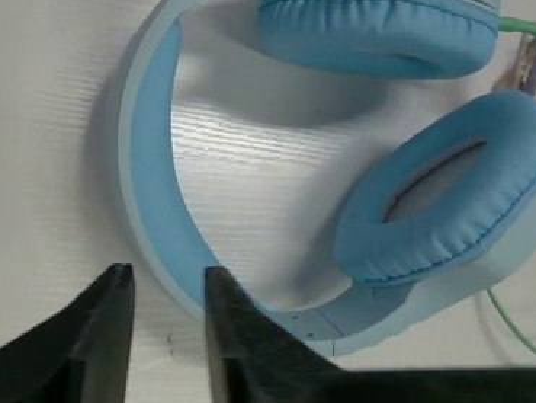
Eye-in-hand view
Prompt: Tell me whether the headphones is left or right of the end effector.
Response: Right

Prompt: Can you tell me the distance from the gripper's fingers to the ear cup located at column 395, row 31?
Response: 15 cm

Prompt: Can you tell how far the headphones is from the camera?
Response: 24 cm

